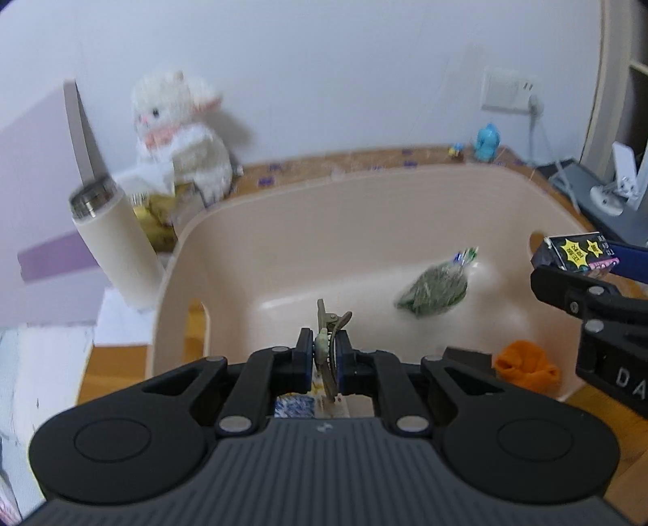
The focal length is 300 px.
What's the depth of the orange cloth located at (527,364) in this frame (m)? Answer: 0.209 meters from the camera.
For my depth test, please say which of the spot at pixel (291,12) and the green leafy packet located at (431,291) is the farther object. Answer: That's the spot at pixel (291,12).
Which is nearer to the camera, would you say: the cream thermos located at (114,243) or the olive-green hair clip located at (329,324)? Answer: The olive-green hair clip, it seems.
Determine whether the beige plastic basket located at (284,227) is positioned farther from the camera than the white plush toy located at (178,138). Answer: no
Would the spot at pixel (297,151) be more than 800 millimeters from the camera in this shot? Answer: no
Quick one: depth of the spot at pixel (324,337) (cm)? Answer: Looks like 14.3 centimeters.
